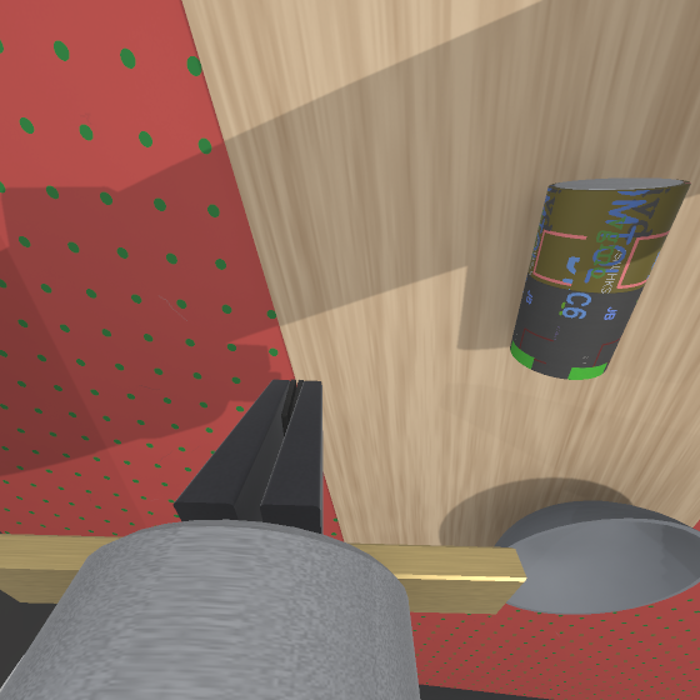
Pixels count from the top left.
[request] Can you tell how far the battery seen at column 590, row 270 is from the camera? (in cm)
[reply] 9.0 centimeters
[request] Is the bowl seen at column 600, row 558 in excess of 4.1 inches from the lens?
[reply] yes
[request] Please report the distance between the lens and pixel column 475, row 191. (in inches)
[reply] 4.2 inches
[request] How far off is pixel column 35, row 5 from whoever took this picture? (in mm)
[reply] 91 millimeters
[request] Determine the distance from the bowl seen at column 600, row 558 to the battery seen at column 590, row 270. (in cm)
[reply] 24.5 centimeters
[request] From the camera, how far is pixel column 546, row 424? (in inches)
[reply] 6.5 inches
